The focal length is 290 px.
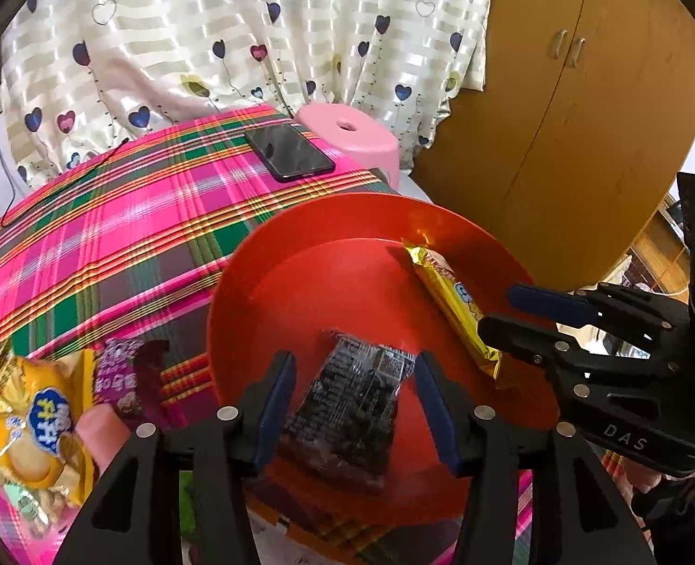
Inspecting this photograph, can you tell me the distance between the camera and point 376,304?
0.210 m

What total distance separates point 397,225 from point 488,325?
130 mm

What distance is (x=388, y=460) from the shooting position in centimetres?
13.3

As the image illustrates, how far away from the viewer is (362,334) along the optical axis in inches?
7.58

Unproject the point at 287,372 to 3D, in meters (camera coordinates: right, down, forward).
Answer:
(-0.023, 0.034, 0.105)

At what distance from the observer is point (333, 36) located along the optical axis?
511 mm

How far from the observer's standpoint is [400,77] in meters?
0.631

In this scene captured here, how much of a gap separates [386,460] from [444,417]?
0.076 metres

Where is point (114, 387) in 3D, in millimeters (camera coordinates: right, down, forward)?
(-132, 58, 115)

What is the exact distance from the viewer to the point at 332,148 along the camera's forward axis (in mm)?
382

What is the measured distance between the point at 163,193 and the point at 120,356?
0.223 metres

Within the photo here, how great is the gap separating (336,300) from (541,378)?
15.6 cm

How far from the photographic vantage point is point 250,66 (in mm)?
491

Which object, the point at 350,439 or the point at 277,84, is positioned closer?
the point at 350,439

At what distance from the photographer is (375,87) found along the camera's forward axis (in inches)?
26.61

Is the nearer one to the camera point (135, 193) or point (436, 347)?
point (436, 347)

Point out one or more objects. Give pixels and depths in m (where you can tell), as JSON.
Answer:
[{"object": "black smartphone", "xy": [289, 151], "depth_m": 0.340}, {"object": "shallow round red plastic plate", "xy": [308, 269], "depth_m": 0.219}, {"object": "wooden cupboard", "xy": [571, 124], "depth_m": 0.500}, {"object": "pink plastic stool", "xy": [350, 133], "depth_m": 0.544}, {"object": "yellow biscuit bag", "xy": [32, 419]}, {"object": "purple snack wrapper", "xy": [125, 377], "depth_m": 0.118}]

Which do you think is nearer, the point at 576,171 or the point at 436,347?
the point at 436,347
